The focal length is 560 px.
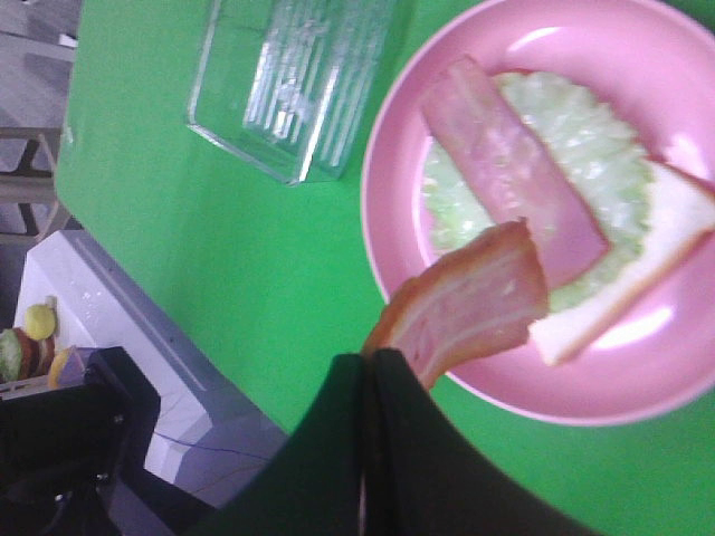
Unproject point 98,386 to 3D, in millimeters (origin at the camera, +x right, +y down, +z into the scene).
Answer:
(-248, 134, 541)

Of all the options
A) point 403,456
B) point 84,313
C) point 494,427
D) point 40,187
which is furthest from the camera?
point 40,187

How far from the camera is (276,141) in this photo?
432 millimetres

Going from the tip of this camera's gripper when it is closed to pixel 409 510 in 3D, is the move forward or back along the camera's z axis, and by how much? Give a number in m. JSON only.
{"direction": "back", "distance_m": 0.056}

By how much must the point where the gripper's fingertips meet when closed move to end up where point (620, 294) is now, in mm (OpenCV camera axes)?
(121, -10, 138)

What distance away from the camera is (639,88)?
26.6cm

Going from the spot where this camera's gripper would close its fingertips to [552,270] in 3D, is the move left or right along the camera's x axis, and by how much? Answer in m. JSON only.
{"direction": "right", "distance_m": 0.093}

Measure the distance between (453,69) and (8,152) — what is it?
2.407 meters

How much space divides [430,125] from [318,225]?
13.4cm

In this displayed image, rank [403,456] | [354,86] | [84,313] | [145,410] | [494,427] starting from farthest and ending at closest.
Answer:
1. [84,313]
2. [145,410]
3. [354,86]
4. [494,427]
5. [403,456]

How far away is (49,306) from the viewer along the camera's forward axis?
1.212 m

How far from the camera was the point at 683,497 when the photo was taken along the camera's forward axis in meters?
0.263

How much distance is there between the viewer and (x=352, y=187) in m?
0.389

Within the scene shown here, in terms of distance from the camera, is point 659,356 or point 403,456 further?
point 659,356

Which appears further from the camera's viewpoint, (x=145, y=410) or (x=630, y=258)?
(x=145, y=410)

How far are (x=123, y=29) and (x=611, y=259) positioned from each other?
0.531 m

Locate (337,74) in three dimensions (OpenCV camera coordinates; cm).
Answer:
(-1.4, -12.1, 38.9)

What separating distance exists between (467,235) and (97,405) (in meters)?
0.401

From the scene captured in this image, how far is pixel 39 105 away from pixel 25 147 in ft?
0.922

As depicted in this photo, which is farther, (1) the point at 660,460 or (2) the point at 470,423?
(2) the point at 470,423

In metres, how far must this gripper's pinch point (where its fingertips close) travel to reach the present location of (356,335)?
0.271

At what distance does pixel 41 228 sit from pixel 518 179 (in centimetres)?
220.6

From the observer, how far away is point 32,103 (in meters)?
2.220

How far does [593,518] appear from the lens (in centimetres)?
28.9

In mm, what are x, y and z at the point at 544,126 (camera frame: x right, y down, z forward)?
(91, -59, 272)

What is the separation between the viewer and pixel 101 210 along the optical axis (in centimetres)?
62.0

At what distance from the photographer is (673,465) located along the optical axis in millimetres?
266
